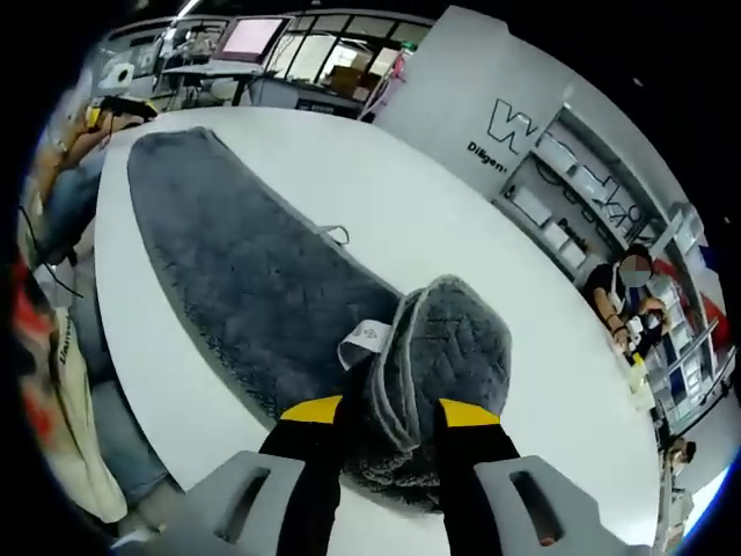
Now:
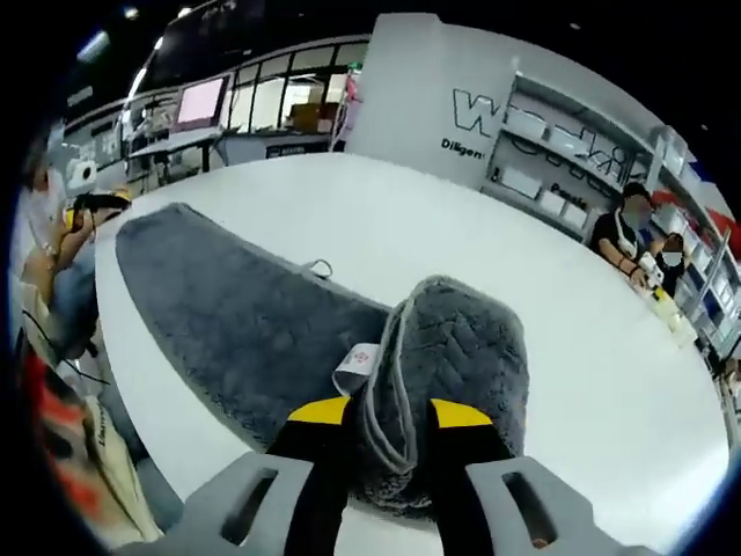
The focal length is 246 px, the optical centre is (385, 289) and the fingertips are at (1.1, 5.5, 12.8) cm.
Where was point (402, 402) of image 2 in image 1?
[406, 386]
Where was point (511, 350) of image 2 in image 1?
[499, 361]
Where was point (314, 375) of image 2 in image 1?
[320, 342]
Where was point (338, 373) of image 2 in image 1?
[346, 344]
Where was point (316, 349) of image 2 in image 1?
[325, 316]
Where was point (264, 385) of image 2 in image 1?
[269, 339]
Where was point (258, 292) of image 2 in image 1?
[275, 242]
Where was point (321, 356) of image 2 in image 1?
[329, 324]
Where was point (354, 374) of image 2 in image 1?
[362, 348]
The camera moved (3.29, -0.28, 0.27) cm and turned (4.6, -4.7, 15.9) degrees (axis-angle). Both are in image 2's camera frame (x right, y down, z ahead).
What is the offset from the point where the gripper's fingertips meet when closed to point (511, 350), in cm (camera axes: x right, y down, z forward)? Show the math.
In image 1: (499, 361)
Lens distortion: too large to triangulate
Depth by eye: about 16.0 cm
Right of the camera: about 9.3 cm
Down from the camera: about 4.5 cm
From the fingertips = (right, down, depth) - fingertips = (9.3, 4.5, 16.0) - (1.1, 5.5, 12.8) = (8.2, -1.0, 3.2) cm
Between the fingers? no
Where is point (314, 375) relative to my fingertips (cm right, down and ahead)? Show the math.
In image 1: (320, 342)
Lens distortion: too large to triangulate
Depth by eye: about 16.3 cm
Right of the camera: about -5.1 cm
Down from the camera: about 6.2 cm
From the fingertips = (right, down, depth) - fingertips = (-5.1, 6.2, 16.3) - (1.1, 5.5, 12.8) = (-6.2, 0.7, 3.5) cm
Between the fingers? no
